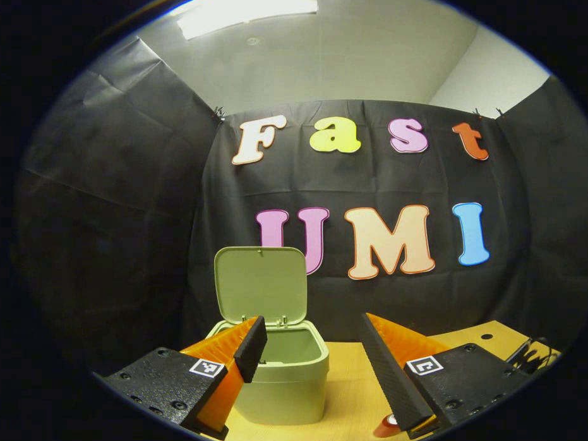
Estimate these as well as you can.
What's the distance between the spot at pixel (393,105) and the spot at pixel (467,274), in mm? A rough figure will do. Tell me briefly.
About 964 mm.
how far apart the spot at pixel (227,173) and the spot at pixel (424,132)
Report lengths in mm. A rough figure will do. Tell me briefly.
Roughly 966 mm.
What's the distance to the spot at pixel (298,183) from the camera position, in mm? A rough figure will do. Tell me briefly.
About 813 mm from the camera.
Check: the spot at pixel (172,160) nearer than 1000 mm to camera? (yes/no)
Yes.
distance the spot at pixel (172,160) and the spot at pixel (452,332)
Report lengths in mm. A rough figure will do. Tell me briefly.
Looks like 1427 mm.
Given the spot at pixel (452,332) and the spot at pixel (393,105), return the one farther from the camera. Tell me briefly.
The spot at pixel (393,105).
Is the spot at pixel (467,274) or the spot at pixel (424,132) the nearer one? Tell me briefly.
Going with the spot at pixel (467,274).
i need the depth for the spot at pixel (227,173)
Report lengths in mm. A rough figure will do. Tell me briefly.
Depth: 924 mm.
